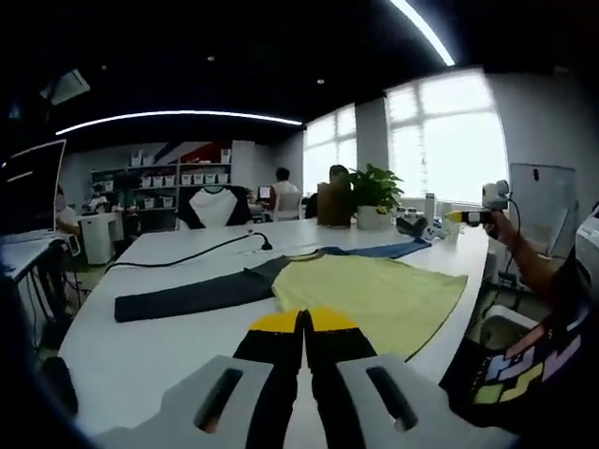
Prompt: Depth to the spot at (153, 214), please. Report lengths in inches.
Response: 153.8 in

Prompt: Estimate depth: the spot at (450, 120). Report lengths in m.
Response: 1.739 m

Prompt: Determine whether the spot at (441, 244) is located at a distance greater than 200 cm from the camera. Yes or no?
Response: no

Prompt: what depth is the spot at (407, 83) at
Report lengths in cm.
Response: 210.8 cm

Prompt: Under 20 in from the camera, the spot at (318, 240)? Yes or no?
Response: no

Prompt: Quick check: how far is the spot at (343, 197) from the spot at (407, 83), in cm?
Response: 251.0 cm

